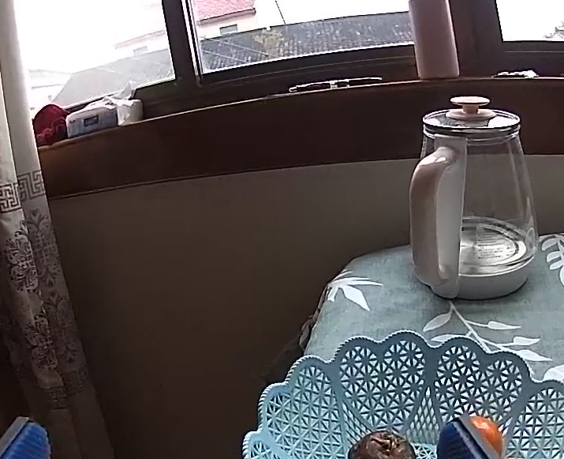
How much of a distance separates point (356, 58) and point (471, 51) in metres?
0.20

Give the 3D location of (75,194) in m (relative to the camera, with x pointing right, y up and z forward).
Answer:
(-0.401, 0.075, 0.889)

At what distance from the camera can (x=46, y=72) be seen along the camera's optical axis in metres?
0.98

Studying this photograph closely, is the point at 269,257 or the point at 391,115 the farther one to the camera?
the point at 269,257

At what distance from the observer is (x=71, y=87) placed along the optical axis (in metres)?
0.97

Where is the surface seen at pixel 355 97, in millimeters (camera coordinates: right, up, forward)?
(111, 198, 706)

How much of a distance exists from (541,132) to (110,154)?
2.383 feet

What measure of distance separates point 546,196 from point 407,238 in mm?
234

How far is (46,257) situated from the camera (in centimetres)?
83.4

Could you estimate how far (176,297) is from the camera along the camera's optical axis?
0.89 metres

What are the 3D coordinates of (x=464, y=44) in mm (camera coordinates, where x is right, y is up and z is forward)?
(321, 328, 769)

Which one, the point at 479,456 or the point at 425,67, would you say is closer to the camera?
the point at 479,456

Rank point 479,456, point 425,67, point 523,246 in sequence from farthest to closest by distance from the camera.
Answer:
point 425,67
point 523,246
point 479,456

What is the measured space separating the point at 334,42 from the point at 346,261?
400mm

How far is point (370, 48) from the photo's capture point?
811 mm

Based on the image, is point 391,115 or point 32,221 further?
point 32,221

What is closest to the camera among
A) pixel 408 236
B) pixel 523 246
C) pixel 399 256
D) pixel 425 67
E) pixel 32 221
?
pixel 523 246

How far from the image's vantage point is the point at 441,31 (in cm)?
65.8

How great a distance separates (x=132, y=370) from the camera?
0.98 meters

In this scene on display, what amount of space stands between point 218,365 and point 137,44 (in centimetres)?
66.4

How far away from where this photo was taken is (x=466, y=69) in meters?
0.78

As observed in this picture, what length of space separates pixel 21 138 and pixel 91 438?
623 millimetres

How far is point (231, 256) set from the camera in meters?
0.83
